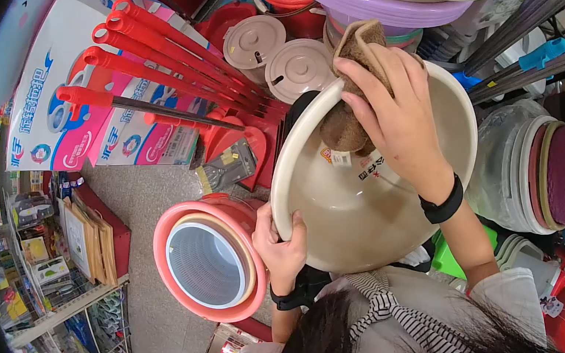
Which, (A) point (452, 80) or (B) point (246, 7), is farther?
(B) point (246, 7)

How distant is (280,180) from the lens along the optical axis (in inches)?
9.45

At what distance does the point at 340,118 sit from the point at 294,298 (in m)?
0.258

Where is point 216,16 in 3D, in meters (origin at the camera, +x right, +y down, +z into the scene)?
(-0.314, -0.703, 0.788)

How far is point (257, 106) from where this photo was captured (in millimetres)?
840

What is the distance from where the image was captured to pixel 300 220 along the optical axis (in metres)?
0.283

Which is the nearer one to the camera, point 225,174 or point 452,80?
point 452,80

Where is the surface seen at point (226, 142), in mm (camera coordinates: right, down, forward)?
(-231, -137, 896)

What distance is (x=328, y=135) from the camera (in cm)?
26.4

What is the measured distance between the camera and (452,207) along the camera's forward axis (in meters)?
0.196

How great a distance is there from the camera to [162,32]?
280mm

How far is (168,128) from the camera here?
2.245 ft

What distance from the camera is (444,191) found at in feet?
0.625

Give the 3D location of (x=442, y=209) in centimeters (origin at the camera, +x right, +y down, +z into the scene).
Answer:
(17.4, 3.7, 20.1)

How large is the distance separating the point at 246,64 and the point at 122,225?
112.0 cm

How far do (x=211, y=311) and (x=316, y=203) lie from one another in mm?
439

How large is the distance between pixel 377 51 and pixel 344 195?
298mm

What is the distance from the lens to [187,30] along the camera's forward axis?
0.463 m

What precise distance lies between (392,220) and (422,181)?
24.0 centimetres

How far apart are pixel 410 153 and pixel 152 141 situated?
0.730m
